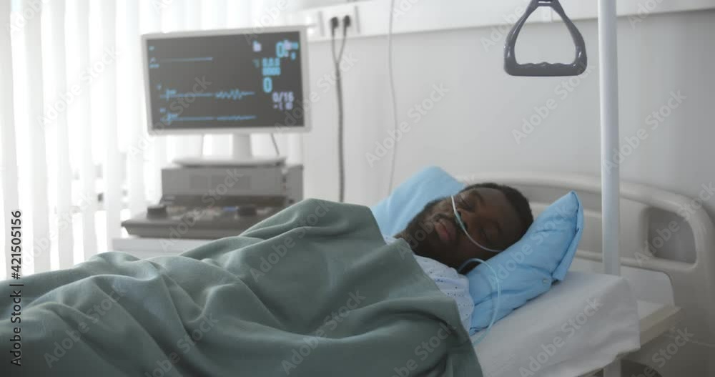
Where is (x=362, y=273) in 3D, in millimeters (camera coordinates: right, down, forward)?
(11, 173, 1603)

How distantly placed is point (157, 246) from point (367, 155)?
865 mm

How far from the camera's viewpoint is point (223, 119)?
2537 mm

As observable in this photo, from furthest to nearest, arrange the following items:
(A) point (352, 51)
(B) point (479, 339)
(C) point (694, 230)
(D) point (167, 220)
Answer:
(A) point (352, 51), (D) point (167, 220), (C) point (694, 230), (B) point (479, 339)

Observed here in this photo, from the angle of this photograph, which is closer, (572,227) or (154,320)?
(154,320)

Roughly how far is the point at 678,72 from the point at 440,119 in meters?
0.79

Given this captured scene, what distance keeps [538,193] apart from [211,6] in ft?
4.64

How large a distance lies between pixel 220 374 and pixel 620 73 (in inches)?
53.9

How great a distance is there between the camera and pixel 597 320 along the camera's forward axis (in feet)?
5.49

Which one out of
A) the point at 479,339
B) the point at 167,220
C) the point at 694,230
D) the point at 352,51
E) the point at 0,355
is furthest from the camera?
the point at 352,51

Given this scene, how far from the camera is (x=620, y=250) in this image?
82.7 inches

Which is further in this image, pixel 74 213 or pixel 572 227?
pixel 74 213

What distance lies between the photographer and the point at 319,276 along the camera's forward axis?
5.24 feet

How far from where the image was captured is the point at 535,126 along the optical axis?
2.31 meters

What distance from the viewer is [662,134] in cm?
204

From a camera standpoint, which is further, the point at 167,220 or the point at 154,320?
the point at 167,220

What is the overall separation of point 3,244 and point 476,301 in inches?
60.5

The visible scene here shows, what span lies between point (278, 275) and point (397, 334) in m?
0.26

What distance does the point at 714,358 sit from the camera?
194 centimetres

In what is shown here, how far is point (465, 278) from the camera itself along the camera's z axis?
178cm

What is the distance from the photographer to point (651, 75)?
2037 mm

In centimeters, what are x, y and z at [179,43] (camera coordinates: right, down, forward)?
(-57, -46, 252)

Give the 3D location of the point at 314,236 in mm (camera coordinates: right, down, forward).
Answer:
(-91, 103, 1693)
